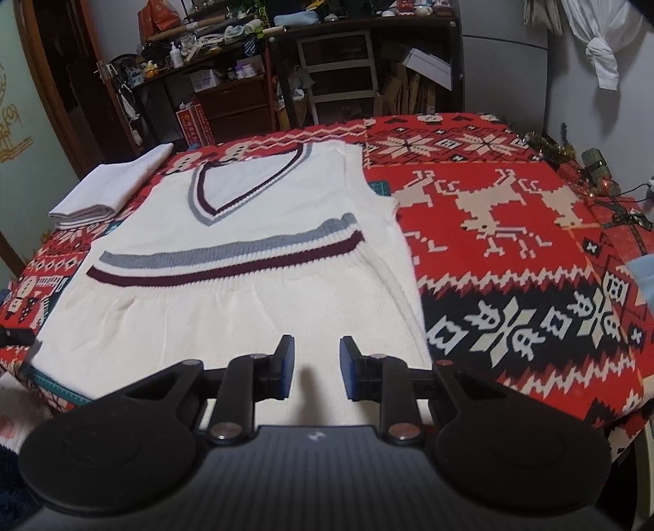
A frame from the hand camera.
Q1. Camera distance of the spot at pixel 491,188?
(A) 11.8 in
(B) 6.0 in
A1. A

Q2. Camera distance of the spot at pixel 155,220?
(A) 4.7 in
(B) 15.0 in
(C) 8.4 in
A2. B

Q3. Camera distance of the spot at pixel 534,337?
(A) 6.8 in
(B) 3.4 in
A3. A

